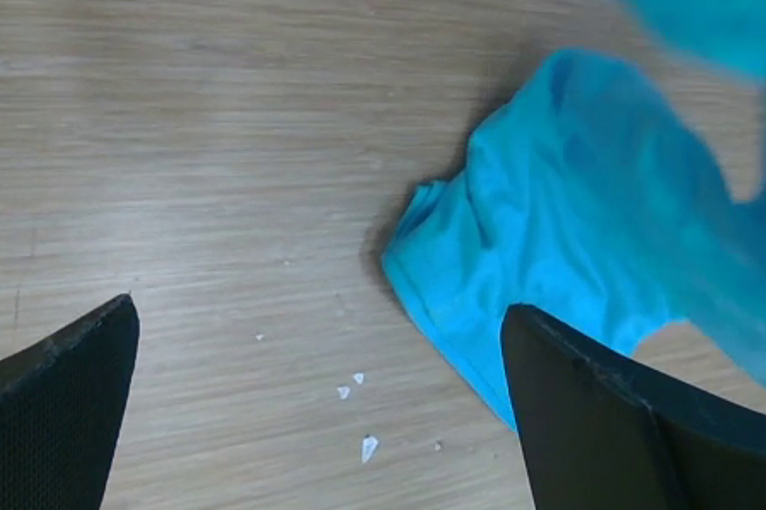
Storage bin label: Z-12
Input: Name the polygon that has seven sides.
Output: Heptagon
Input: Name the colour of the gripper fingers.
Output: Black
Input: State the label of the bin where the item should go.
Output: The item should go in the bin labelled Z-12.
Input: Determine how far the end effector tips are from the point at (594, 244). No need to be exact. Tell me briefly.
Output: roughly 24 centimeters
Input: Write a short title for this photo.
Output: Gripper Above Crumpled Cloth
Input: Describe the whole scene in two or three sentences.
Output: A crumpled piece of bright blue fabric lies on a wood-grain surface, with part of it blurred towards the right side. Two dark gripper fingers reach in from the lower corners, and a few small pale scraps are scattered between them.
